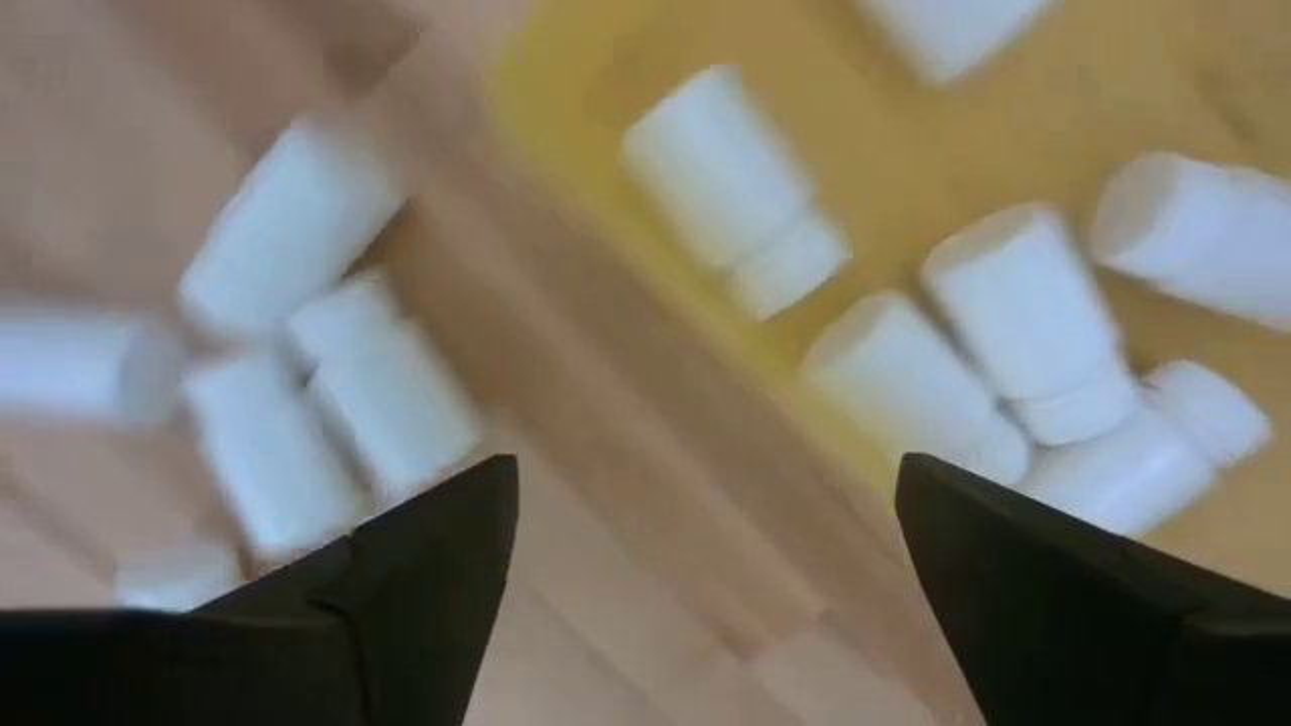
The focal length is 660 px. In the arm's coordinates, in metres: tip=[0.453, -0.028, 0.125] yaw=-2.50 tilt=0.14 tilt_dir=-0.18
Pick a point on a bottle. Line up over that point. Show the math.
Bottle: pixel (884, 366)
Where the gripper would land: (714, 324)
Gap right in the image ≈ 0.051 m
Gap up in the image ≈ -0.003 m
Image right, in the arm's axes = (cos(yaw), sin(yaw)) = (cos(-2.50), sin(-2.50)) = (-0.801, -0.598)
Image up, in the arm's axes = (-sin(yaw), cos(yaw)) = (0.598, -0.801)
Move = gap right · image right + gap up · image up = 0.051 · (-0.801, -0.598) + (-0.003) · (0.598, -0.801) = (-0.043, -0.028) m
New position = tip + move = (0.453, -0.028) + (-0.043, -0.028) = (0.410, -0.056) m
Distance to move = √((-0.043)² + (-0.028)²) = 0.051 m
Lined up before the move (within 0.02 m)? 0.051 ≥ 0.02, so no
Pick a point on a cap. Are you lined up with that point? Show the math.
Cap: pixel (791, 265)
Where the gripper would land: (714, 324)
Gap right in the image ≈ 0.022 m
Gap up in the image ≈ 0.026 m
Image right, in the arm's axes = (cos(yaw), sin(yaw)) = (cos(-2.50), sin(-2.50)) = (-0.801, -0.598)
Image up, in the arm's axes = (-sin(yaw), cos(yaw)) = (0.598, -0.801)
Move = gap right · image right + gap up · image up = 0.022 · (-0.801, -0.598) + 0.026 · (0.598, -0.801) = (-0.002, -0.034) m
New position = tip + move = (0.453, -0.028) + (-0.002, -0.034) = (0.451, -0.062) m
Distance to move = √((-0.002)² + (-0.034)²) = 0.034 m
Lined up (within 0.02 m)? 0.034 ≥ 0.02, so no
